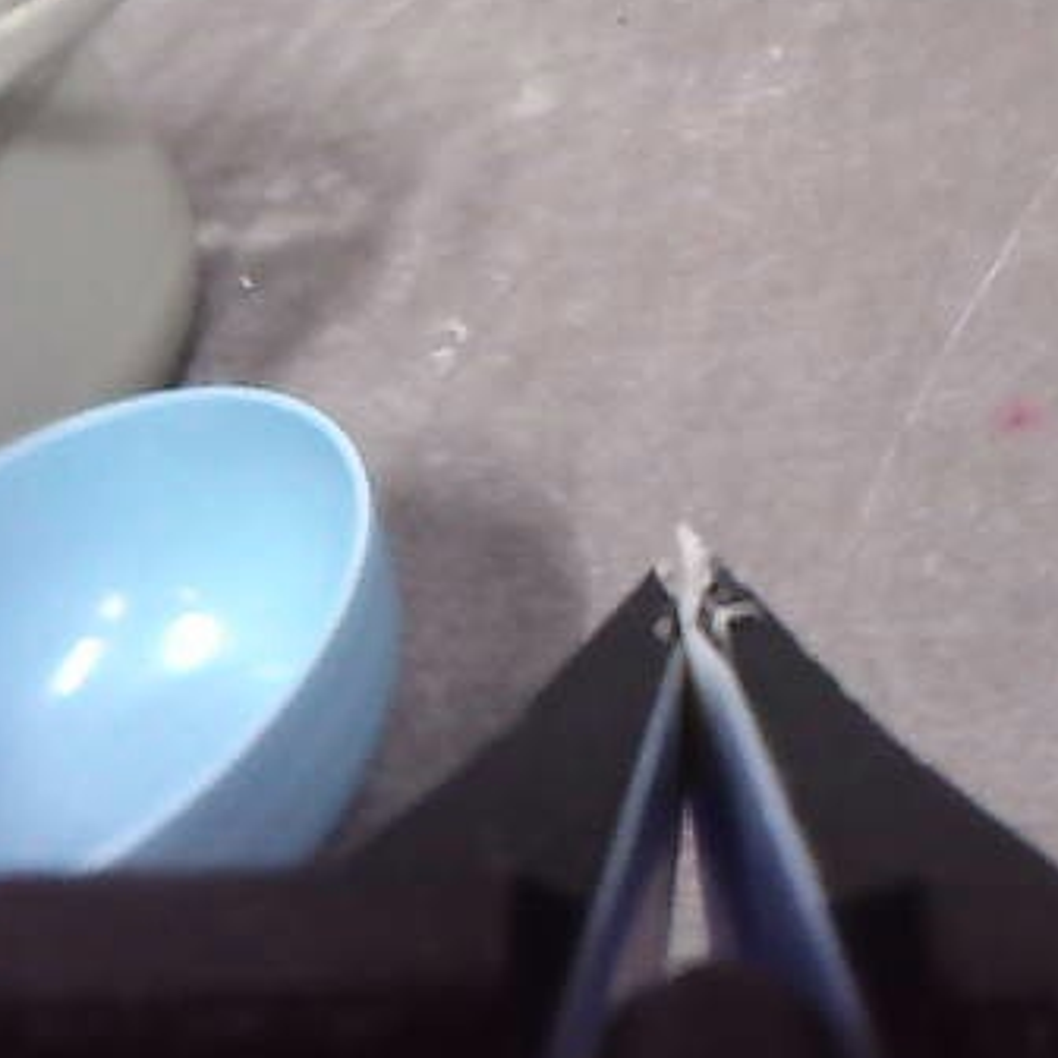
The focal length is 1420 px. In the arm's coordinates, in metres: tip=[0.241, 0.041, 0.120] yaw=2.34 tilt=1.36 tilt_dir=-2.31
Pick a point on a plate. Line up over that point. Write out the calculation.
Plate: at (73, 662)
Going straight down, the gripper lands: below the image
Gap right in the image ≈ -0.157 m
Gap up in the image ≈ 0.112 m
Image right, in the arm's axes = (cos(yaw), sin(yaw)) = (cos(2.34), sin(2.34)) = (-0.696, 0.718)
Image up, in the arm's axes = (-sin(yaw), cos(yaw)) = (-0.718, -0.696)
Move = gap right × image right + gap up × image up = -0.157 × (-0.696, 0.718) + 0.112 × (-0.718, -0.696) = (0.029, -0.191) m
Target = tip + move = (0.241, 0.041) + (0.029, -0.191) = (0.270, -0.150) m
Length of the move = √(0.029² + (-0.191)²) = 0.193 m
Already lined up (within 0.02 m)? 0.193 ≥ 0.02, so no
